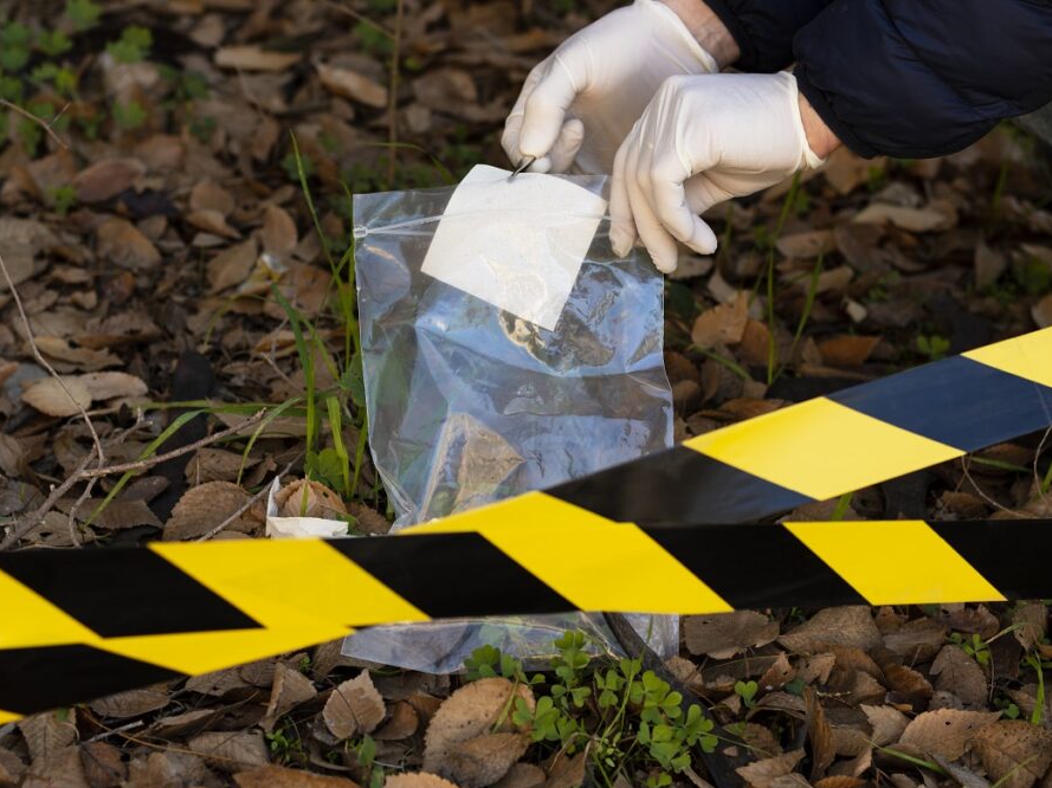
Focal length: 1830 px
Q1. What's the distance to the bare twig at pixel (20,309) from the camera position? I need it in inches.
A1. 43.5 in

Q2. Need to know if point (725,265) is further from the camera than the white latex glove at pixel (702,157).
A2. yes

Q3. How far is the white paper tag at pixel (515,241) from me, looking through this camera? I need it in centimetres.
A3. 111.6 cm

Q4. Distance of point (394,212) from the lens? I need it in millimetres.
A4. 1146 mm

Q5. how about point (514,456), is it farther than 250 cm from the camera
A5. no

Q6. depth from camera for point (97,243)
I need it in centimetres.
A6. 143.7 cm

